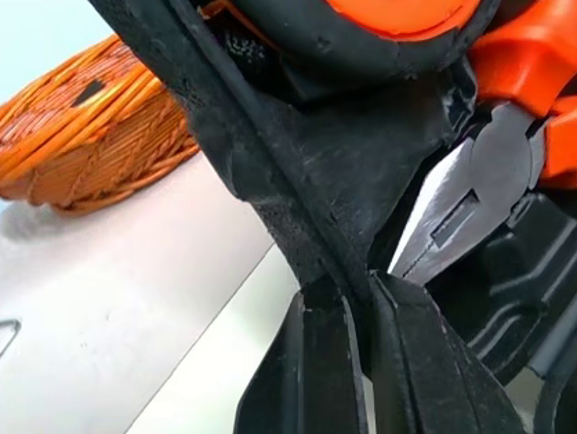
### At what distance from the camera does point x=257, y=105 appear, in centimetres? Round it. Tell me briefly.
Point x=257, y=105 has a depth from the camera of 8 centimetres.

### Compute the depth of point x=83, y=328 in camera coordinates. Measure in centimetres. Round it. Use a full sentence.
From the viewpoint of this photo, point x=83, y=328 is 27 centimetres away.

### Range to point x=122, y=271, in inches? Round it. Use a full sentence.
From the viewpoint of this photo, point x=122, y=271 is 11 inches away.

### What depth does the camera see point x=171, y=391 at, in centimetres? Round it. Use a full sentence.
Seen from the camera, point x=171, y=391 lies at a depth of 20 centimetres.

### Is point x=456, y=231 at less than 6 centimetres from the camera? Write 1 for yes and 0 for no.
0

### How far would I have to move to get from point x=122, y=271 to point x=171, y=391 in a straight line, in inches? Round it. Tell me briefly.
Between point x=122, y=271 and point x=171, y=391, the distance is 4 inches.

